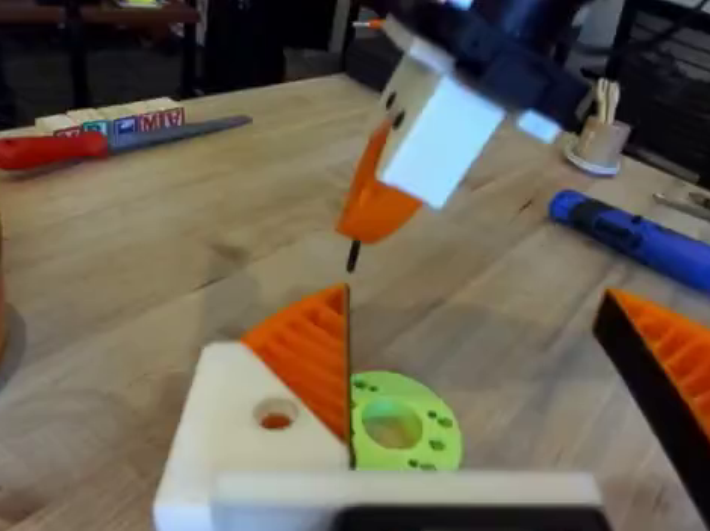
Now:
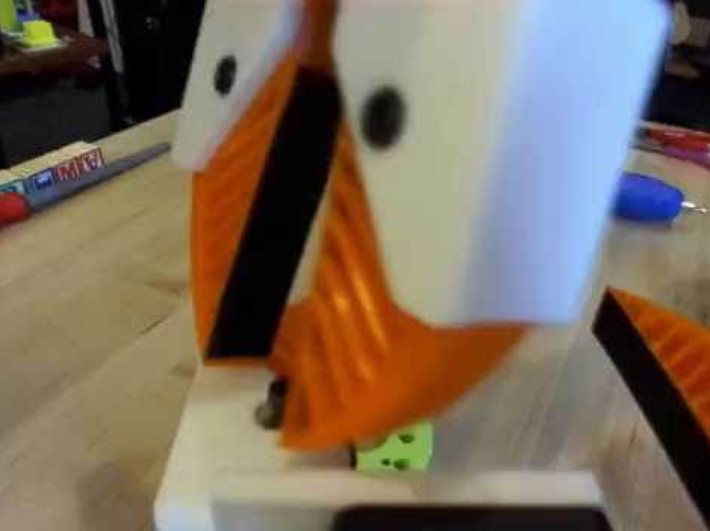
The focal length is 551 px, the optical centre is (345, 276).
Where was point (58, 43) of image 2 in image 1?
[153, 3]
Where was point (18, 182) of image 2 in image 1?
[103, 123]
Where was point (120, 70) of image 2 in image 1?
[201, 42]
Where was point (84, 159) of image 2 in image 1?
[166, 115]
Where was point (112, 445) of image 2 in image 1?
[151, 387]
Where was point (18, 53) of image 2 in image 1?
[115, 6]
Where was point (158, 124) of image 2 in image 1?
[235, 98]
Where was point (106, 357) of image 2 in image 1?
[158, 304]
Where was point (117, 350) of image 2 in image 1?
[169, 299]
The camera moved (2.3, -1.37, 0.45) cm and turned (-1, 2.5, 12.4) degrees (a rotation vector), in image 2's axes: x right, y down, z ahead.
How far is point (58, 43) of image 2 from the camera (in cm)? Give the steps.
Same point in image 1: (153, 3)
Lens distortion: small
With the camera's turn undone = (153, 3) rotated by (1, -2.5, -12.4) degrees = (67, 37)
Parallax in x = 67 − 58 = 9 px, too small to triangulate
Estimated depth ≈ 141.4 cm
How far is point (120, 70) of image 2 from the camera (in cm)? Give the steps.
Same point in image 1: (201, 42)
Lens distortion: small
With the camera's turn undone = (201, 42) rotated by (1, -2.5, -12.4) degrees = (125, 67)
Parallax in x = 125 − 120 = 5 px, too small to triangulate
Estimated depth ≈ 271.7 cm
